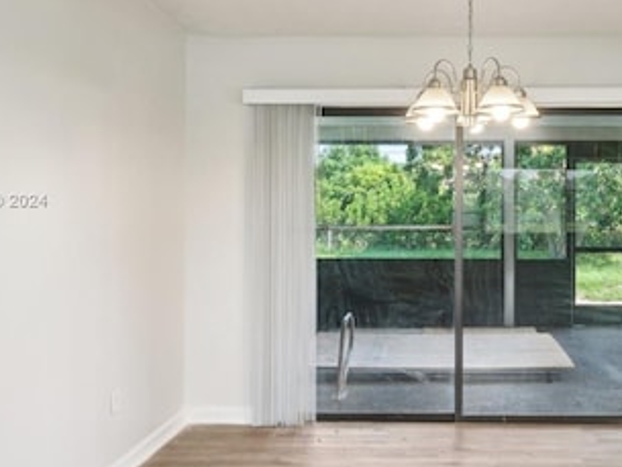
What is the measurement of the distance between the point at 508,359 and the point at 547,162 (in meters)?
1.35

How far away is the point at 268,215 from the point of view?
4.08 meters

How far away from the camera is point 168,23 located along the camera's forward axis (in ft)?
12.8

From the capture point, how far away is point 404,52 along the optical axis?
12.9 ft

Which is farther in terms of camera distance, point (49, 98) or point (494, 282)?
point (494, 282)

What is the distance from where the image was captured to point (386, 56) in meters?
3.94

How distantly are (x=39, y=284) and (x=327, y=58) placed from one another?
7.22 feet

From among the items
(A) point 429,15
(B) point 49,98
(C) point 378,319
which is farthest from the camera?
(C) point 378,319

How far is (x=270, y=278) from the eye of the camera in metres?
4.10

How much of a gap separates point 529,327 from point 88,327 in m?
2.59

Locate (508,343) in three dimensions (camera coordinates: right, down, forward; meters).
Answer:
(1.32, 0.74, 3.97)

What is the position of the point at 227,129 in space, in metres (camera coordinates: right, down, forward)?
(-0.52, -0.69, 4.20)

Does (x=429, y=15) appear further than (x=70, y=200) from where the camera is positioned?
Yes

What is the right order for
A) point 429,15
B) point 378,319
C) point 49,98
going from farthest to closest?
1. point 378,319
2. point 429,15
3. point 49,98

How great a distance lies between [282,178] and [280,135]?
273 mm

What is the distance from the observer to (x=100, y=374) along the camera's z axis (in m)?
3.25

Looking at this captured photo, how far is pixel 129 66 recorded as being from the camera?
3.47 meters

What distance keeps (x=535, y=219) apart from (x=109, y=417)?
2669 millimetres

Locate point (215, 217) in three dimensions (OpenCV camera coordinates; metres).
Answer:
(-0.59, -0.12, 4.24)

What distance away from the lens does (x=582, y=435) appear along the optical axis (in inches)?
140

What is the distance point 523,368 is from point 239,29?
9.48 feet

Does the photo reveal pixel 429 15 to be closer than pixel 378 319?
Yes

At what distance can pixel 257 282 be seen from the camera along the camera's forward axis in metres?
4.15
